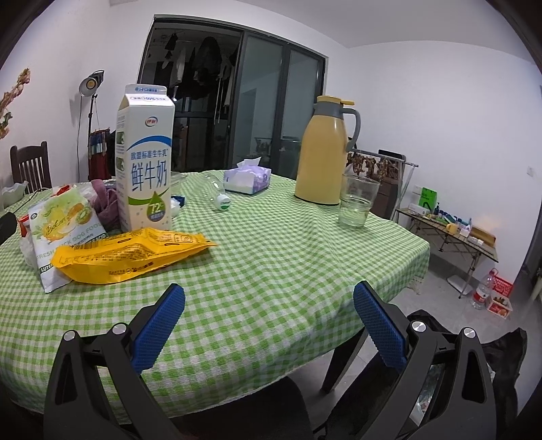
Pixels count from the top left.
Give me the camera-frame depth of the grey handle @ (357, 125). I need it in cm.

47.3 centimeters

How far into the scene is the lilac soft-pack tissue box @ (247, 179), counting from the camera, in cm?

55.5 centimeters

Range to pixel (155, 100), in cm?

21.6 centimeters

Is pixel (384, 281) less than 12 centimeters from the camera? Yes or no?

No

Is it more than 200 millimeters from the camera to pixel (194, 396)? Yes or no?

No

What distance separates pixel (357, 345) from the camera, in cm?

51.1 centimeters

